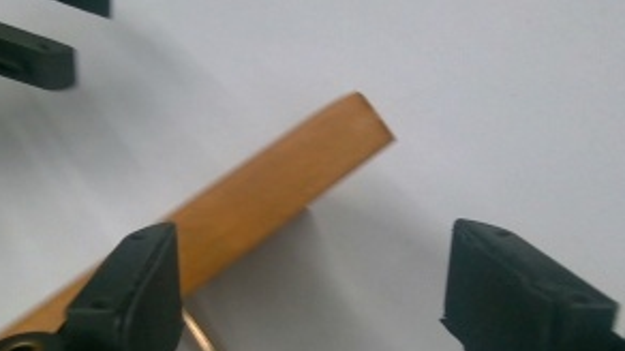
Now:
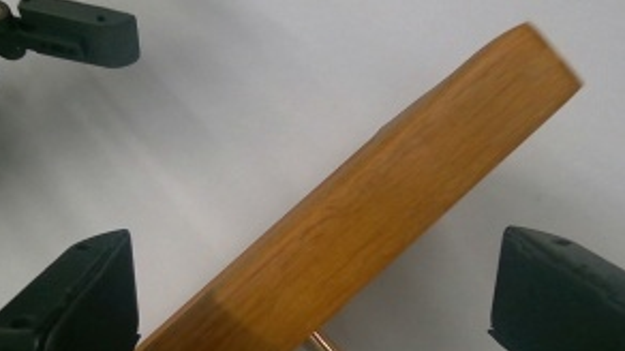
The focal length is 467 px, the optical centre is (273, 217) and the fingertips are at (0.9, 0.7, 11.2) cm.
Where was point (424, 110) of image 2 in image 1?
[279, 145]
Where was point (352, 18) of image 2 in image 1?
[268, 72]
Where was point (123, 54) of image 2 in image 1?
[62, 79]
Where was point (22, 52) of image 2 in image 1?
out of view
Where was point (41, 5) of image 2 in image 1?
out of view
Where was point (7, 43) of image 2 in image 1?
out of view
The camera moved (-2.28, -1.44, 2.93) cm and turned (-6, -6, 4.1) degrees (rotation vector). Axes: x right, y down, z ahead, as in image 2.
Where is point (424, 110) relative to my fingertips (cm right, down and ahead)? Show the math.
In image 1: (279, 145)
Lens distortion: small
Corrected for the turn = (279, 145) rotated by (6, 6, -4.1) degrees = (322, 91)
Disparity in x = 322 - 424 = -102 px
Pixels from centre = 322 - 273 = 49 px
Depth = (focal length * move right - pixels from centre * move ahead) / disparity = (467 * (-2.28) - 49 * 2.93) / (-102) = (-1064.76 - 143.57) / (-102) = -1208.33 / (-102) = 11.8 cm
Right of the camera = (x - centre x) * depth / focal length = (424 - 273) * 11.8 / 467 = 3.8 cm
Down from the camera = (y - centre y) * depth / focal length = (110 - 217) * 11.8 / 467 = -2.7 cm
From the fingertips = (right, down, depth) - fingertips = (3.8, -2.7, 11.8) - (0.9, 0.7, 11.2) = (2.9, -3.4, 0.6) cm
Is that point where the fingertips would close? no
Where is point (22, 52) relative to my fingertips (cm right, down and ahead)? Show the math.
In image 1: out of view, so can't triangulate
Depth ~ 19.4 cm
Right of the camera = (x - centre x) * depth / focal length = (22 - 273) * 19.4 / 467 = -10.4 cm
Down from the camera = (y - centre y) * depth / focal length = (52 - 217) * 19.4 / 467 = -6.9 cm
From the fingertips = (right, down, depth) - fingertips = (-10.4, -6.9, 19.4) - (0.9, 0.7, 11.2) = (-11.3, -7.6, 8.2) cm
Is that point where the fingertips would close? no
